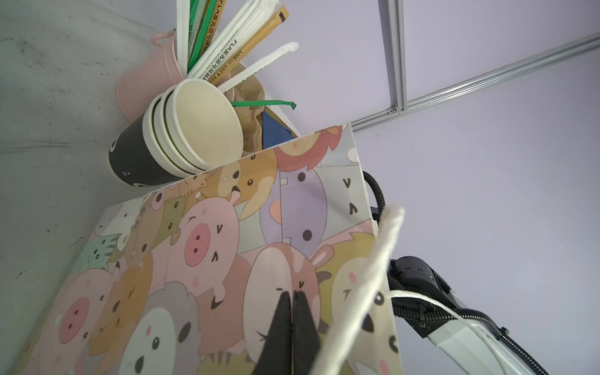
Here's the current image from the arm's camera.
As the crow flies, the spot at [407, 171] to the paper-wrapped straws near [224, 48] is 696 mm.
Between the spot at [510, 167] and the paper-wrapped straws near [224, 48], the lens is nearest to the paper-wrapped straws near [224, 48].
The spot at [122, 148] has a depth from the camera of 221 mm.
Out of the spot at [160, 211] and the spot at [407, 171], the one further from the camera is the spot at [407, 171].
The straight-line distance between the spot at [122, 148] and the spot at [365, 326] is 266 mm.
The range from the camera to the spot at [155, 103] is 196 mm.
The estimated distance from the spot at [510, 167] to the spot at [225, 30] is 821 mm.
